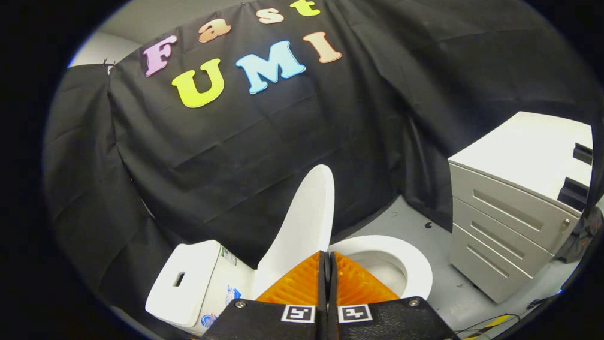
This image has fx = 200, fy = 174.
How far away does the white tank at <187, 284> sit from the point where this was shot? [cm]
31.5 cm
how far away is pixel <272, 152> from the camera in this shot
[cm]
111.0 cm
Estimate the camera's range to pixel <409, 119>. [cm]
100.6 cm
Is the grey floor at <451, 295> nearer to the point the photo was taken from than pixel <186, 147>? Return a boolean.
True
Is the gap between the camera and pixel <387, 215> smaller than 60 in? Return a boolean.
True
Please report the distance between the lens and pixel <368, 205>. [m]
1.207 m
